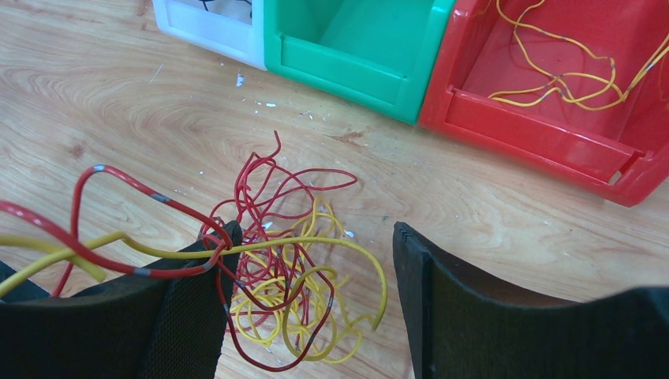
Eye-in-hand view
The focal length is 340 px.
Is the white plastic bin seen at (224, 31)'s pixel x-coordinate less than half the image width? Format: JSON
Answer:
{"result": "yes"}
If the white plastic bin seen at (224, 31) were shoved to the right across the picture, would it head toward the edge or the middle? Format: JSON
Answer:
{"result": "the middle"}
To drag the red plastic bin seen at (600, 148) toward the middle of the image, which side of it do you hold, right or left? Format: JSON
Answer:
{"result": "left"}
